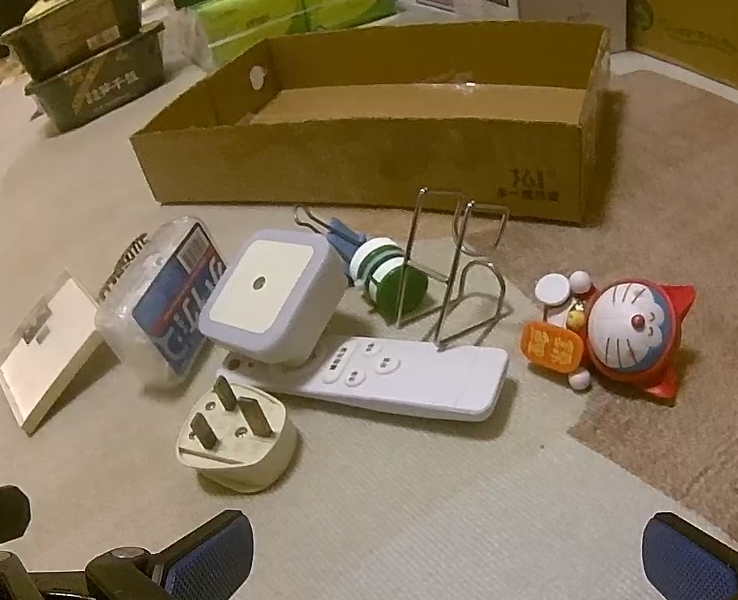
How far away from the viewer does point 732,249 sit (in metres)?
0.306

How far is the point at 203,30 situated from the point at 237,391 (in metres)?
0.564

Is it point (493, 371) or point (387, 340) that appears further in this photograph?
point (387, 340)

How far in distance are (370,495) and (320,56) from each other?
46.2 centimetres

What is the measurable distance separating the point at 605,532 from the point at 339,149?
0.896ft

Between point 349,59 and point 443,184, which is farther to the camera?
point 349,59

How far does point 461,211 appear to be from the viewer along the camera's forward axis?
373mm

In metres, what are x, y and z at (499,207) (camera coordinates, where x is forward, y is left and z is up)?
(0.359, -0.078, 0.057)

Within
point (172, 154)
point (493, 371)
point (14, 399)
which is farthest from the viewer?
point (172, 154)

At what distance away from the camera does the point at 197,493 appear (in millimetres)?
261

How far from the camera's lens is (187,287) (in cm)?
32.0

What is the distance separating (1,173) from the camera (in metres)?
0.701

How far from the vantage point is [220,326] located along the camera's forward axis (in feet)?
0.942

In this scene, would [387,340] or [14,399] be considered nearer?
[387,340]

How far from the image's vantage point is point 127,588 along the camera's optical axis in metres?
0.076

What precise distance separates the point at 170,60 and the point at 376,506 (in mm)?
837

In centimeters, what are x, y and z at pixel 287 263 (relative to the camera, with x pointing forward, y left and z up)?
(28.7, 3.9, 1.8)

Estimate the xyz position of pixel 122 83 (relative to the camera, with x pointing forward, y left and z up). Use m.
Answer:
(0.730, 0.336, 0.295)

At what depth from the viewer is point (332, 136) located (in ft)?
1.210

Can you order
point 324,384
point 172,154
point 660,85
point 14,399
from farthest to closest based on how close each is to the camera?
point 660,85 > point 172,154 > point 14,399 > point 324,384

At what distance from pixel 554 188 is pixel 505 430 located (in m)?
0.156

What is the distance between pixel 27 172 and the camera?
65.9 centimetres

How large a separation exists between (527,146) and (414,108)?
211mm
